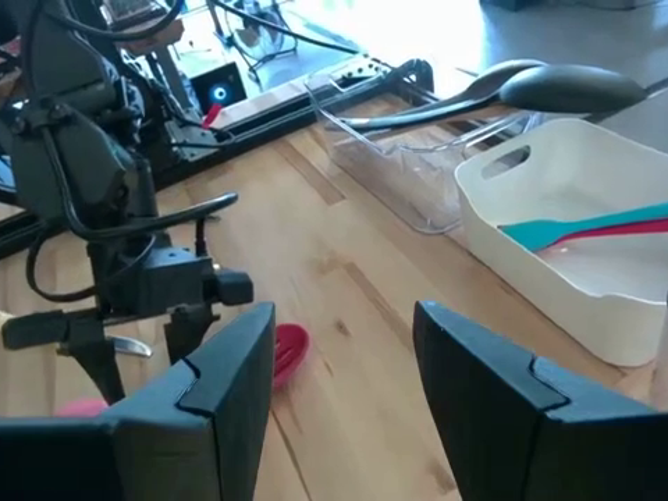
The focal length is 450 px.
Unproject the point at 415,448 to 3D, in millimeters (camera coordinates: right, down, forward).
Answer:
(55, 135, 312)

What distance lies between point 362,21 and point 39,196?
3.82m

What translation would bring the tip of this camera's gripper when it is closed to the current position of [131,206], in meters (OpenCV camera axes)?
(-0.145, -0.048, 0.196)

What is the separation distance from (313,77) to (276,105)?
7.7 centimetres

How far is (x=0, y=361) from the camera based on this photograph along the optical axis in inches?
17.58

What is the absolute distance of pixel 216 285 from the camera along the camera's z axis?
0.33 m

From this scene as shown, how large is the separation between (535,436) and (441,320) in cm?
3.4

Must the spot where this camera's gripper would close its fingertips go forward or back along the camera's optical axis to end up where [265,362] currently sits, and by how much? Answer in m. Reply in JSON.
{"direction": "back", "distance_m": 0.020}

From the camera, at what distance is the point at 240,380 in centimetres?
7.0

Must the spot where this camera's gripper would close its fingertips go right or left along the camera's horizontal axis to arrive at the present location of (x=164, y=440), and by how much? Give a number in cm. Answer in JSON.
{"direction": "left", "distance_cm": 2.1}

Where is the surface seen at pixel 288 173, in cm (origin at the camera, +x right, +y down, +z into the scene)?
(-6.1, -10.3, 60.4)

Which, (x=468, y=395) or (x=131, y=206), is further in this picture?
(x=131, y=206)

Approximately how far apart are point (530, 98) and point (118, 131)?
1.076ft

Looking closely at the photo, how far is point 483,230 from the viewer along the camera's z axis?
38.9cm

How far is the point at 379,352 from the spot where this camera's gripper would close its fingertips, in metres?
0.27

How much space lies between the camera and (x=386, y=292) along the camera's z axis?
419mm

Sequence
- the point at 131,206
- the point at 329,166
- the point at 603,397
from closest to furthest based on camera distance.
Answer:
the point at 603,397, the point at 131,206, the point at 329,166

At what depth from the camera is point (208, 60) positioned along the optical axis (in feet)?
7.21

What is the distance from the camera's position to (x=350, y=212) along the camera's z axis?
0.52m

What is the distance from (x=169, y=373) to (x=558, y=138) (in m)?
0.45

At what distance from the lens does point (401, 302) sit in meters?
0.41

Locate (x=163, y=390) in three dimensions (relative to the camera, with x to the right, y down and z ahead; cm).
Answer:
(-2.4, 2.0, 6.3)

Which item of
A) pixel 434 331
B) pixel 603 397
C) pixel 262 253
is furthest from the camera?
pixel 262 253

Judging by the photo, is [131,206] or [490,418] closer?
[490,418]

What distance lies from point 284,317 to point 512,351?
0.35 m

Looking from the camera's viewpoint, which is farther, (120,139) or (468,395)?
(120,139)

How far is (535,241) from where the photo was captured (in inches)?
15.60
